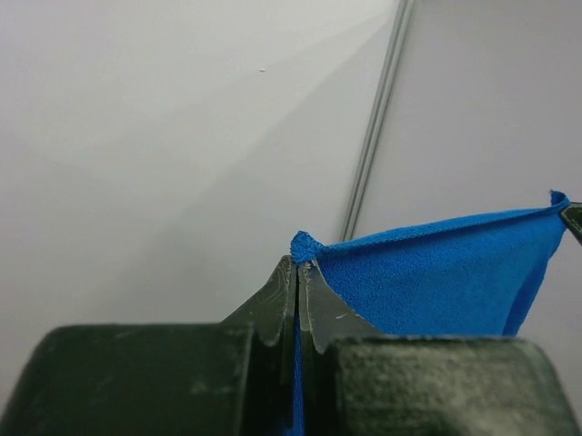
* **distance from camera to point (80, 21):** 510 mm.
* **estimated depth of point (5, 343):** 626 mm.
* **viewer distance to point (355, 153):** 1003 mm.
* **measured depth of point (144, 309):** 780 mm.
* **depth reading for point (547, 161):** 694 mm.
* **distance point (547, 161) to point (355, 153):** 458 mm.
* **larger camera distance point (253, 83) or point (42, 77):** Point (253, 83).
